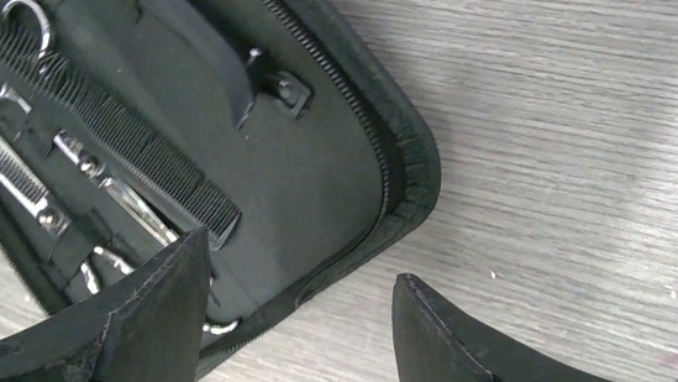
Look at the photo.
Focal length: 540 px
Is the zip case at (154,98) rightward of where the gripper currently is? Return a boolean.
false
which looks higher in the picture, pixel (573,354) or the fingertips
the fingertips
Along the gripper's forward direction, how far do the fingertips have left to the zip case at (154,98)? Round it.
9 cm
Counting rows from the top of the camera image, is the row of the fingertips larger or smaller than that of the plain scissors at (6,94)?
larger
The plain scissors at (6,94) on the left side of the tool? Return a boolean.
true
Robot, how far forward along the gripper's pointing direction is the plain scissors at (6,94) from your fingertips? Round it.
11 cm
